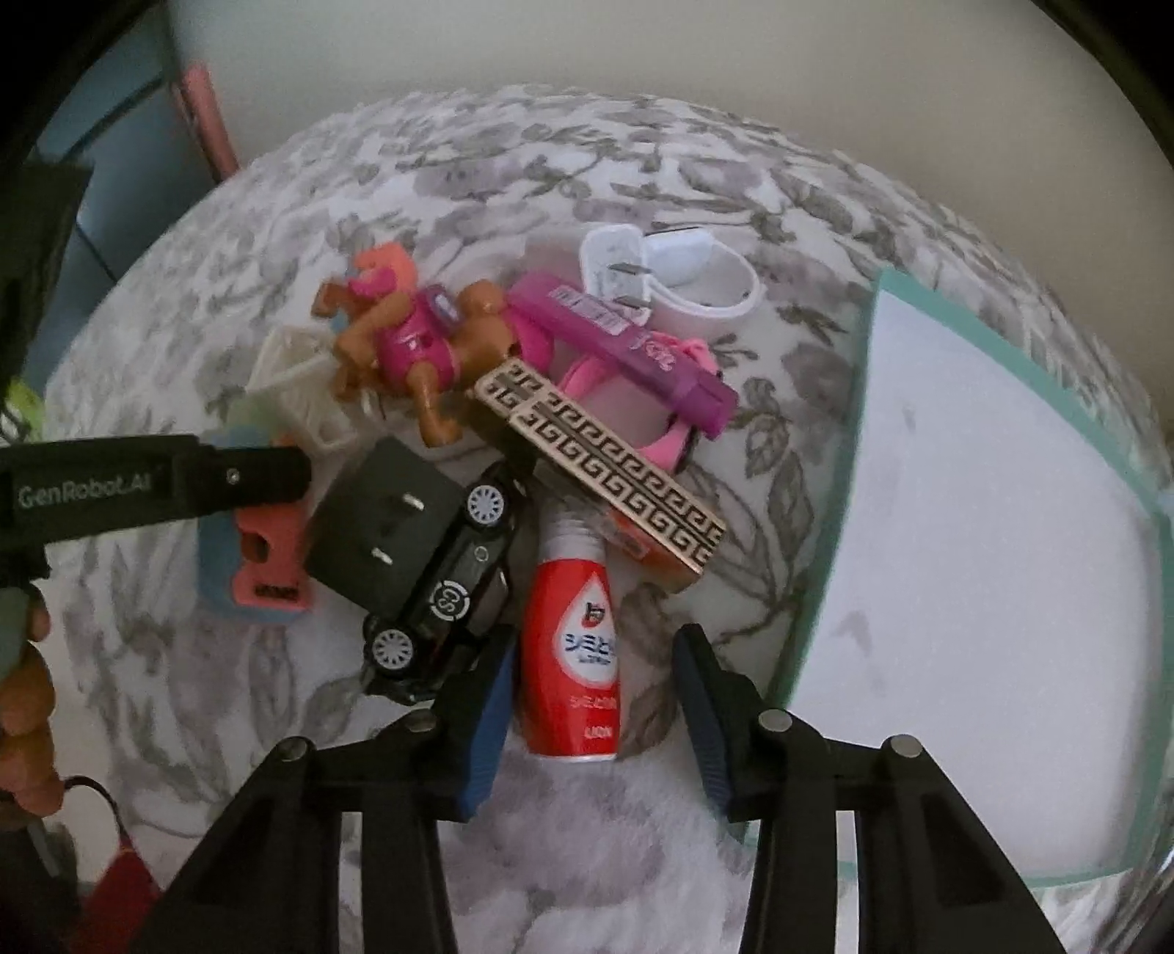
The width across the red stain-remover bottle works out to 23 millimetres.
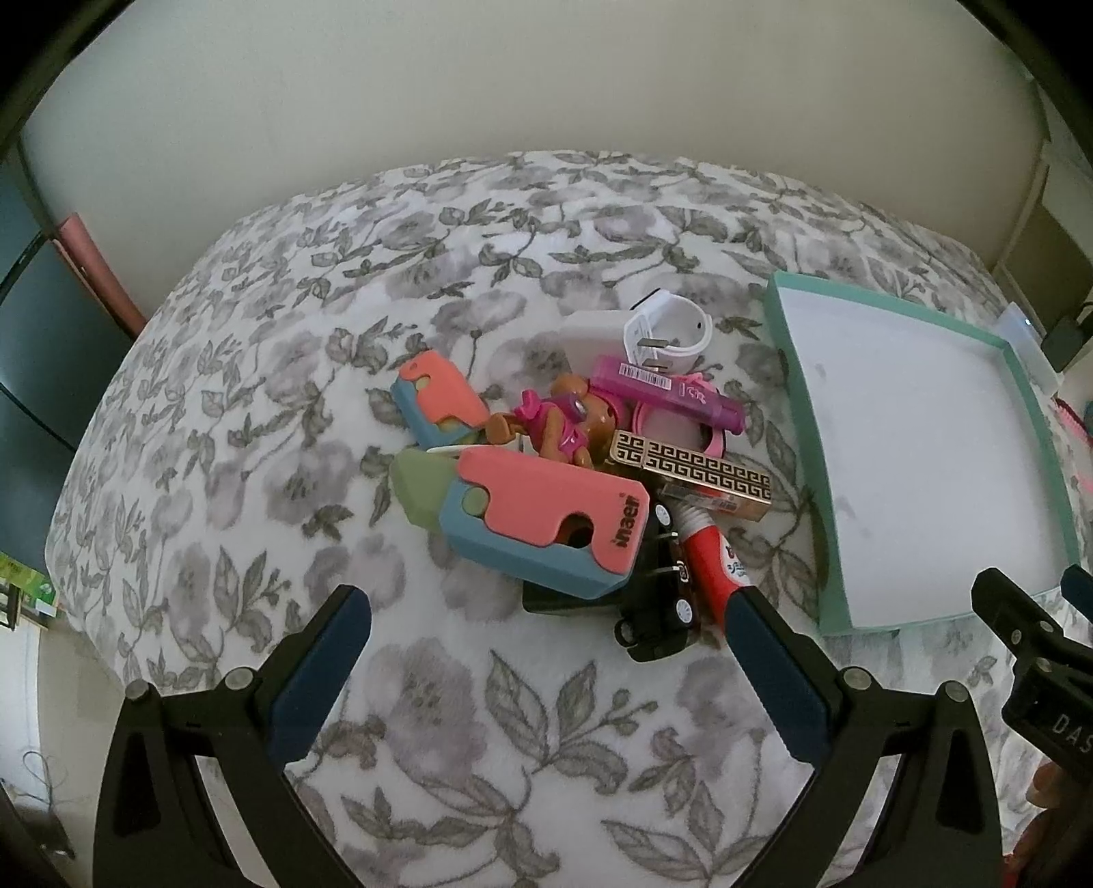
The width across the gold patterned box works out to 24 millimetres.
